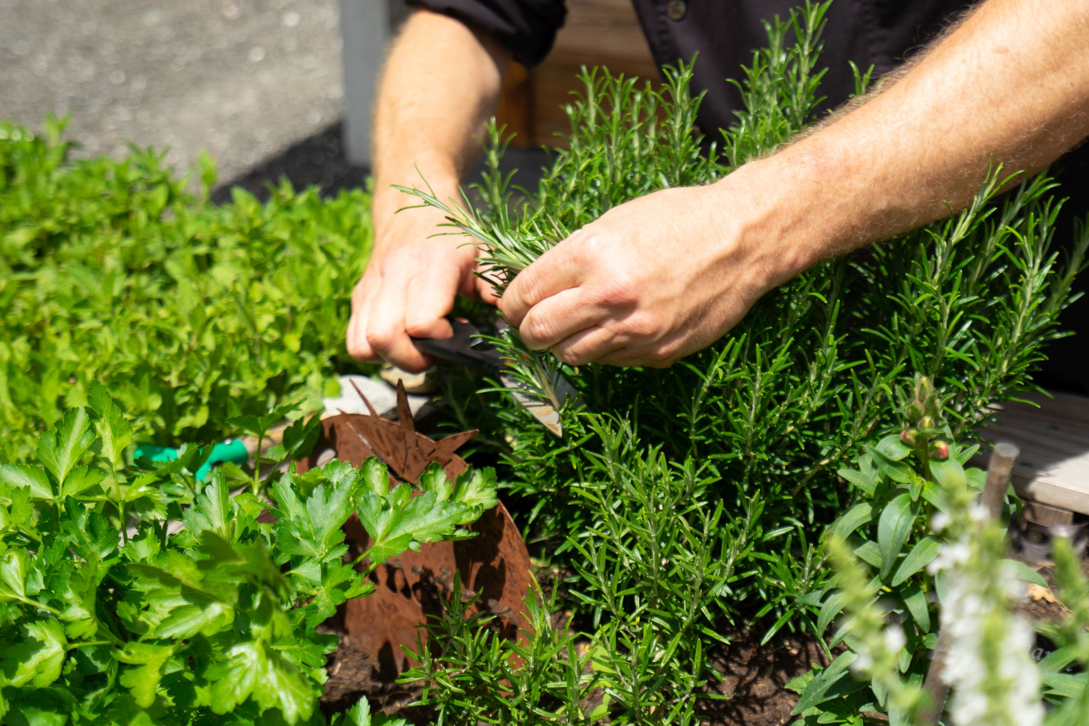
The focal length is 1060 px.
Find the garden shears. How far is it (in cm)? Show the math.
Position in the image: (499, 367)
Opposite edges: (412, 339), (560, 406)
Size in the image = sqrt((560 - 412)^2 + (406 - 339)^2) = 162 px
Actual size: about 8.8 cm
Depth = focal length * actual size / size in the image = 1060 * 8.8 / 162 = 57.6 cm
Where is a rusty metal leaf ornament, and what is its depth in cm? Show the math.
Position in the image: (434, 561)
Opposite edges: (362, 393), (440, 611)
Size in the image = sqrt((440 - 362)^2 + (611 - 393)^2) = 232 px
Actual size: about 11.5 cm
Depth = focal length * actual size / size in the image = 1060 * 11.5 / 232 = 52.5 cm
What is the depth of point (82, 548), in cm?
44.4
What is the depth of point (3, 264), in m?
0.816
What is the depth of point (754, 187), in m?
0.492
